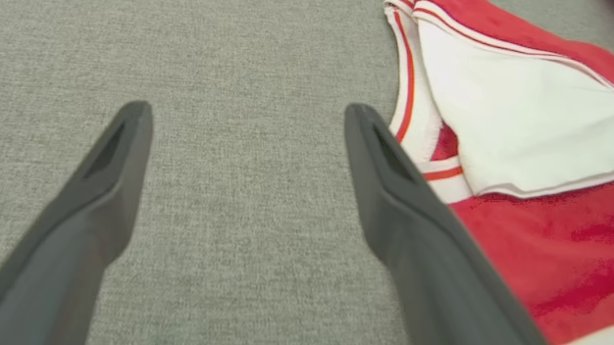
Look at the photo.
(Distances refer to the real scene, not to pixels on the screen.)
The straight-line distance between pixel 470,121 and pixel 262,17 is 13 cm.
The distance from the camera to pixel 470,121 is 24 cm.
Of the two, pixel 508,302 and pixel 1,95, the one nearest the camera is pixel 508,302.
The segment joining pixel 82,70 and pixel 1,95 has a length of 4 cm.
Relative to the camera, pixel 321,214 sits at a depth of 20 cm.
